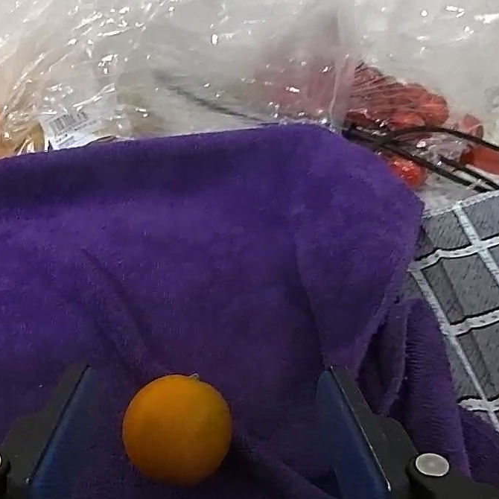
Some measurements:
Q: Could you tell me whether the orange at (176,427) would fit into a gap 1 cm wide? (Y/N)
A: N
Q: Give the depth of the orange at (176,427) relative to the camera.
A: 4.9 in
